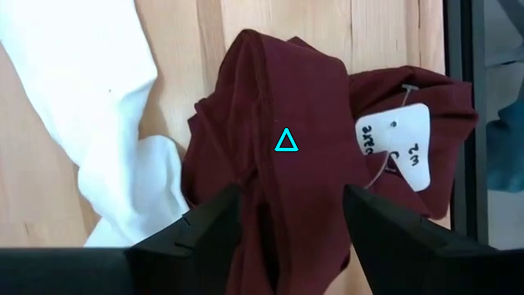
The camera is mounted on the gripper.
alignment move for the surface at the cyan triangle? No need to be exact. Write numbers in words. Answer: zero centimetres to the left; two centimetres up
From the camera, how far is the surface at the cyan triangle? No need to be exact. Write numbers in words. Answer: eleven centimetres
